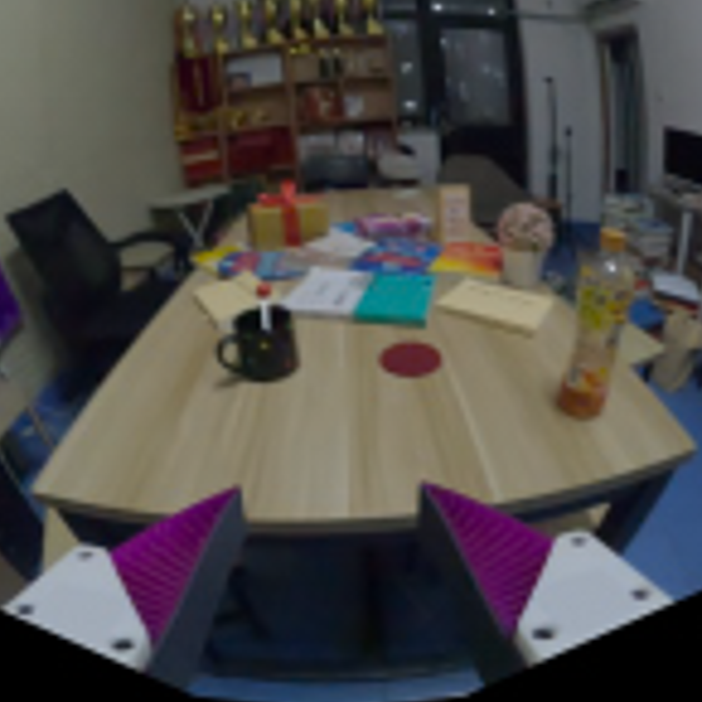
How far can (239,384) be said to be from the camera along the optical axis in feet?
1.929

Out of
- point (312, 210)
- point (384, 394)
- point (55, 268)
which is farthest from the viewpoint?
point (55, 268)

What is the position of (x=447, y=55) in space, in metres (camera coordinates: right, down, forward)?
(0.893, -2.566, 2.983)

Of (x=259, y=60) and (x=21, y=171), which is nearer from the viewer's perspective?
(x=21, y=171)

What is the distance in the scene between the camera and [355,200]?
5.695 ft

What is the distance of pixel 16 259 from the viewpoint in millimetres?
1425

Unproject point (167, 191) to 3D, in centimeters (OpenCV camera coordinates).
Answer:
(-143.9, -124.6, 293.8)

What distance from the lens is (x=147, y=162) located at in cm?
257.9

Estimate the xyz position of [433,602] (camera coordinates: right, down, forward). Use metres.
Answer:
(0.224, 0.668, 0.962)

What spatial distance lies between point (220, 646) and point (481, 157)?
3408 mm

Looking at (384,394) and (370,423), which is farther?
(384,394)

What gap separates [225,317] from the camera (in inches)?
29.37

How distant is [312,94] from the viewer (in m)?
2.909

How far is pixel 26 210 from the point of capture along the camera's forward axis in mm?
1239

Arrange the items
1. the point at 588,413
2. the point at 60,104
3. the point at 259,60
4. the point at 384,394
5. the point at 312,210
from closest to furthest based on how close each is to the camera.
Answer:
the point at 588,413 < the point at 384,394 < the point at 312,210 < the point at 60,104 < the point at 259,60

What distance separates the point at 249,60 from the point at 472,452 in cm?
357.9

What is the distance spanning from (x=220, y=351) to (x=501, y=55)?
153.28 inches

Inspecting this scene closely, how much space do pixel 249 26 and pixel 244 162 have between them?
4.034ft

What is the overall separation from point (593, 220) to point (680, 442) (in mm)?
4164

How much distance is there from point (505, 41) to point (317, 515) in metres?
4.119

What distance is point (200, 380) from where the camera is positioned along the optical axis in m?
0.601

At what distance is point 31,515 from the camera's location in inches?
37.99
